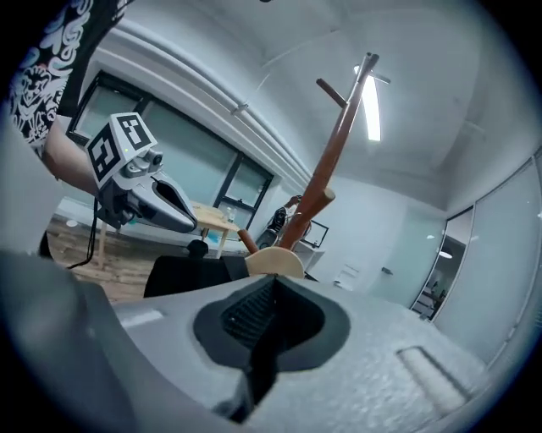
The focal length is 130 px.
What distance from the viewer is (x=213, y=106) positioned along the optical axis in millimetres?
1322

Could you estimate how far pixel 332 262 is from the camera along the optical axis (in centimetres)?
252.6

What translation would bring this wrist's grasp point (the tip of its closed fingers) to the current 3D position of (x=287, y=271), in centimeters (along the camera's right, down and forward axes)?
(3.3, 4.5, 9.8)

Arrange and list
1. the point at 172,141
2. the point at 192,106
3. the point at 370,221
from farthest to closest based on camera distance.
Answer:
the point at 370,221 > the point at 172,141 > the point at 192,106

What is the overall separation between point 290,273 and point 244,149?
224.5cm

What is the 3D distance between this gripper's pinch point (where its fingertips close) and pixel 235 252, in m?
2.732

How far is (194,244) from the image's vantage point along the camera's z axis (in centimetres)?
156.3

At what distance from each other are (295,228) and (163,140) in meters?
2.180

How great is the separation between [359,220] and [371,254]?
75.7 cm

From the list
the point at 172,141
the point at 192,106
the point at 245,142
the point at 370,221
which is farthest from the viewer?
the point at 370,221

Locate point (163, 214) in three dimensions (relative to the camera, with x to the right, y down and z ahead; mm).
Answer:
(-148, 0, 143)

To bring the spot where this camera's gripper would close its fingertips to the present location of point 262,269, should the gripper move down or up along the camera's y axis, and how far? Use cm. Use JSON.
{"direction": "down", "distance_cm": 4.0}

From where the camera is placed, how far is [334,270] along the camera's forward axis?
244.2 cm

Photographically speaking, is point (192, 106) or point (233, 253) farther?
point (233, 253)

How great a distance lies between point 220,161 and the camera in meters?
2.070

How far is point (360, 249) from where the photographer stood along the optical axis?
2252 millimetres

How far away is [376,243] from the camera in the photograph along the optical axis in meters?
2.086

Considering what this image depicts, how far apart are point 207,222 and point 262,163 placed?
170.3cm

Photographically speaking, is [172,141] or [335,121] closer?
[172,141]

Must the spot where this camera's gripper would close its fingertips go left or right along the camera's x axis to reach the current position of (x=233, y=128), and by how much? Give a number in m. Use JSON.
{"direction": "left", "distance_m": 0.580}

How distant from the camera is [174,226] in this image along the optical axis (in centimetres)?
16.0

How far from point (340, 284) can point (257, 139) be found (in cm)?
296.7

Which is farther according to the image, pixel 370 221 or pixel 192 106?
pixel 370 221

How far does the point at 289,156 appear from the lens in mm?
2069

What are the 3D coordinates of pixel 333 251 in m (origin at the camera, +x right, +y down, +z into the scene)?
(1.342, 0.823, 2.587)

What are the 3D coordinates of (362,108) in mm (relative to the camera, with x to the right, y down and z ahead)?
(1603, -1885, 1596)

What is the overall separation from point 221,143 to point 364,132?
2.863 meters
